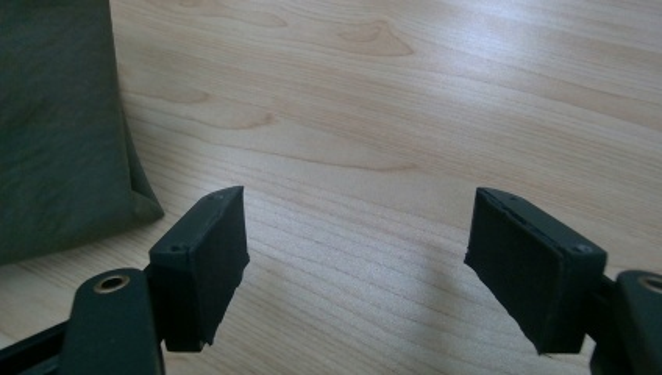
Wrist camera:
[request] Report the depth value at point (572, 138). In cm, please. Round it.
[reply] 14 cm
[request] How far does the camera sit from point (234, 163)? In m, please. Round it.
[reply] 0.14 m
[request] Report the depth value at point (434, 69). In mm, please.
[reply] 162 mm
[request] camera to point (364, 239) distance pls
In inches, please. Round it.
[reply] 5 in
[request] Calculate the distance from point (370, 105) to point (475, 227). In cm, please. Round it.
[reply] 8 cm
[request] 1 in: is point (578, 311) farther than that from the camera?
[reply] yes
